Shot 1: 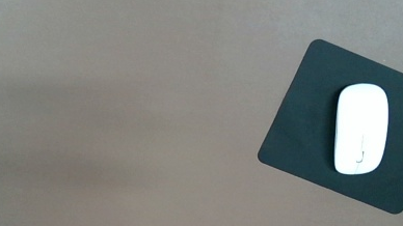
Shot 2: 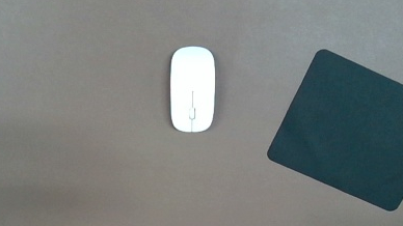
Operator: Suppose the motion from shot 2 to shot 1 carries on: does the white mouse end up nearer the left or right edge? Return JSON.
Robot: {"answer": "right"}
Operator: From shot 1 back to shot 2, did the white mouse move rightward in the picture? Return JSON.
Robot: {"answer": "no"}
